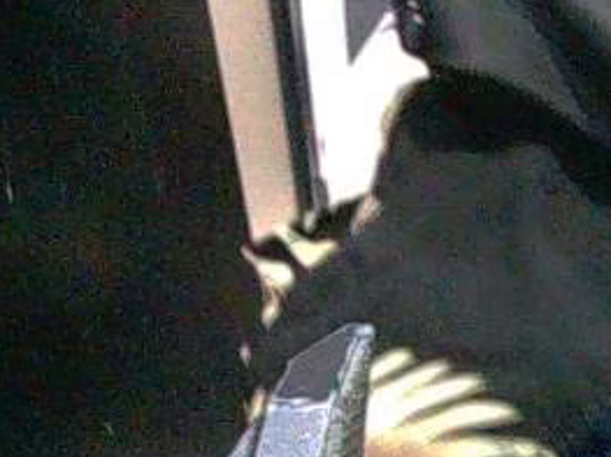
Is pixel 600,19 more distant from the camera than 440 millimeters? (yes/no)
no

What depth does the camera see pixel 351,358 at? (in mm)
100 millimeters

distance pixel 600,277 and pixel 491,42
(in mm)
73 millimeters

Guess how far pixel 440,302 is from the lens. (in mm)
247 millimeters

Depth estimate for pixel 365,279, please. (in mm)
262 millimeters

